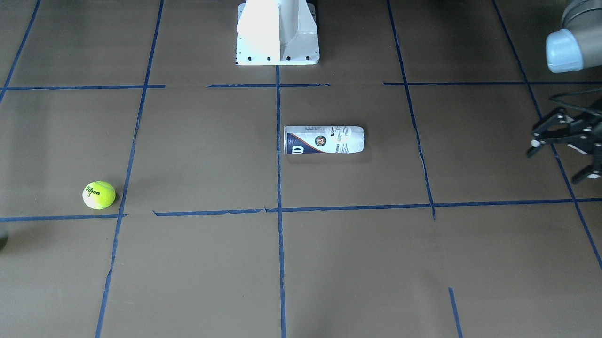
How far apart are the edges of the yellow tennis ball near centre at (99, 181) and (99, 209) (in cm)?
6.9
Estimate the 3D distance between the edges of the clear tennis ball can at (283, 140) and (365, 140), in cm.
21.5
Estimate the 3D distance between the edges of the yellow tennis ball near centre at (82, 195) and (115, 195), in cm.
7.2
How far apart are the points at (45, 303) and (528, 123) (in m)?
1.350
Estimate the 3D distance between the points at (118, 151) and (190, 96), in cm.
25.4
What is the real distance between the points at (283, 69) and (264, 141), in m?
0.263
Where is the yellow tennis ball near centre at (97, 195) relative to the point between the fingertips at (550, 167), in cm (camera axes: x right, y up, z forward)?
-96.2, -6.5, 14.1
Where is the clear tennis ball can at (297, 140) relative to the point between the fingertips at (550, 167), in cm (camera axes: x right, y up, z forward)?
-48.9, 7.4, 21.6
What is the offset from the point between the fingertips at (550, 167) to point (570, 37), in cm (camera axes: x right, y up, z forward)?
-1.8, 22.2, -6.9
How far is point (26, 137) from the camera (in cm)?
88.3
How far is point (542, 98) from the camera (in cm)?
102.1
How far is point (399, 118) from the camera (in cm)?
96.6
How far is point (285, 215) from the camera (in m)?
0.824
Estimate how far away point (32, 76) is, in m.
0.965
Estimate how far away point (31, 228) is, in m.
0.783
